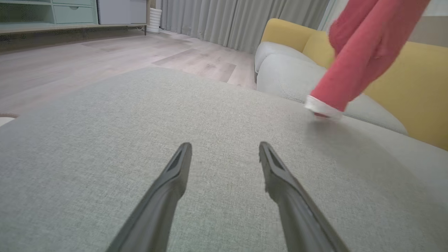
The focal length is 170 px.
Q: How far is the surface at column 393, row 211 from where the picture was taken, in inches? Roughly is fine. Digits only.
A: 8
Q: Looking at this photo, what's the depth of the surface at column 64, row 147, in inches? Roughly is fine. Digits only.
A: 7
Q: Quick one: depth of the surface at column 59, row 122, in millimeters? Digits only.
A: 214
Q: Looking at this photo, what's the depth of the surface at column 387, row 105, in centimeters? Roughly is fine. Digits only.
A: 84
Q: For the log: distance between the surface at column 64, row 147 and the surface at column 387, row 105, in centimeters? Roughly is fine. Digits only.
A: 120
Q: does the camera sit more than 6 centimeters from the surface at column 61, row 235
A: yes
